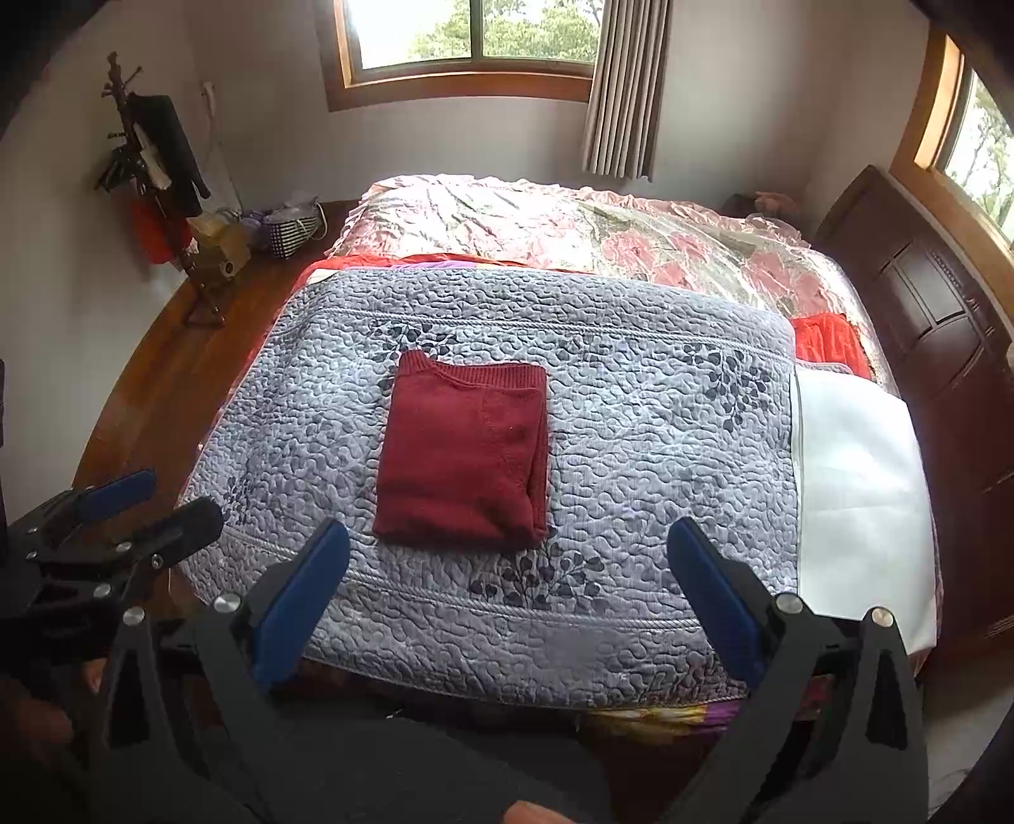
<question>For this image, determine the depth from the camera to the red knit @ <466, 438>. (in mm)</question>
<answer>approximately 543 millimeters</answer>
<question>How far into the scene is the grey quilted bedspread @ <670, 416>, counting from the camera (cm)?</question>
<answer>approximately 59.0 centimeters</answer>
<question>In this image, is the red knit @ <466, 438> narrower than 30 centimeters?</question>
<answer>yes</answer>
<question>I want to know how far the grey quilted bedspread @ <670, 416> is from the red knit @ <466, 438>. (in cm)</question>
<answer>approximately 32.5 centimeters</answer>
